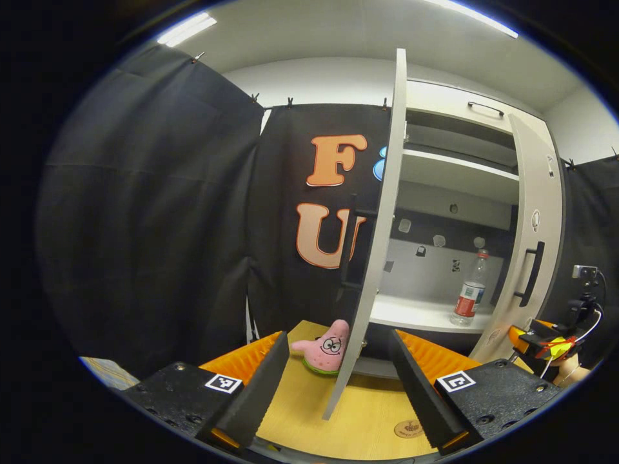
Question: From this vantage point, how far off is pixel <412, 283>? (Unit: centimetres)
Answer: 63.8

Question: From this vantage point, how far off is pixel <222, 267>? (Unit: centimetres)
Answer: 81.1

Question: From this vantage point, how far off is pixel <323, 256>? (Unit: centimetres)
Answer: 87.4

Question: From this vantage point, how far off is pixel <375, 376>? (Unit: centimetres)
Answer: 39.9

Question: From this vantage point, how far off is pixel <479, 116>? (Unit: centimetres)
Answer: 32.1

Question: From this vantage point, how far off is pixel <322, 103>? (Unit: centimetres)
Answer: 97.2

